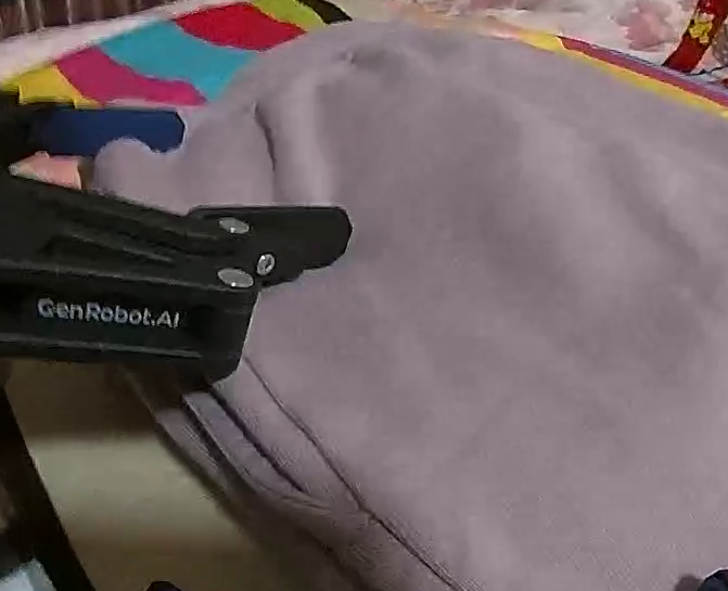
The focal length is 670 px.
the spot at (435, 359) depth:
6 inches
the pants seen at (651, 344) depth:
5 inches
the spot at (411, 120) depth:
8 inches
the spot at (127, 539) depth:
6 inches
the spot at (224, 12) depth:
21 inches
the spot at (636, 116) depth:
9 inches
